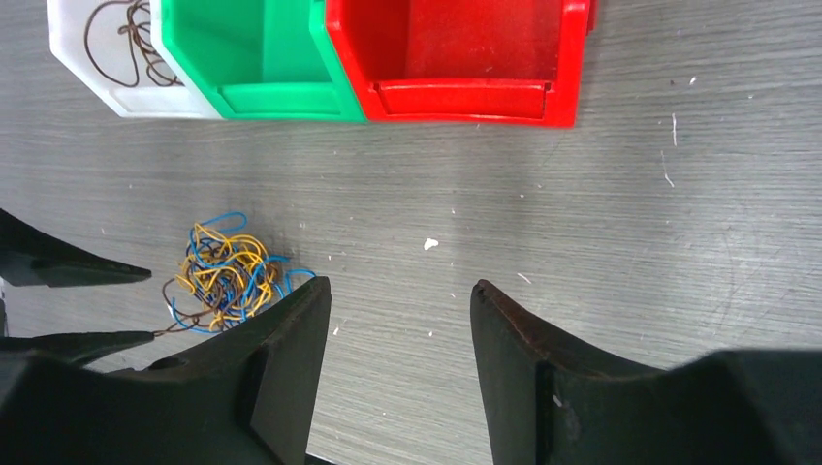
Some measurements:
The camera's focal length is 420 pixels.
Aligning the TCP with the red bin located at <449, 60> requires a shift to the right.
Centering the tool tip on the white bin located at <146, 101> calls for a sideways translation of 19.6 cm left.
Counting only the direction the gripper points, the red bin located at <449, 60> is ahead of the jaw tips by 16.9 cm.
Compared with the fingertips, the green bin located at <249, 46> sits off to the side by 11.0 cm left.
